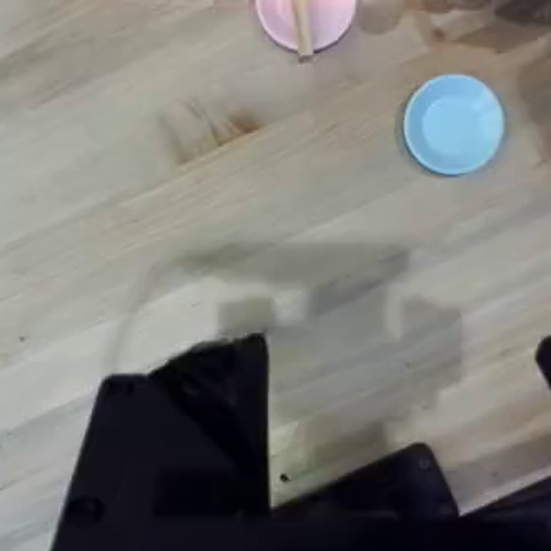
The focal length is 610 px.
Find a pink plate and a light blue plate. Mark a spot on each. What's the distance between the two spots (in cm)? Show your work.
Pink plate: pixel (332, 32), depth ~ 48.0 cm
Light blue plate: pixel (455, 114), depth ~ 48.6 cm
Offset across the image ~ 11.8 cm
Depth offset = 48.6 - 48.0 = 0.6 cm
Straight-line distance = sqrt(offset across the image**2 + depth offset**2) = sqrt(11.8**2 + 0.6**2) = 11.8 cm
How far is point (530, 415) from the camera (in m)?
0.50
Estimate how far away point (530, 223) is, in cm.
49.5
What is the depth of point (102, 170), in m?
0.49
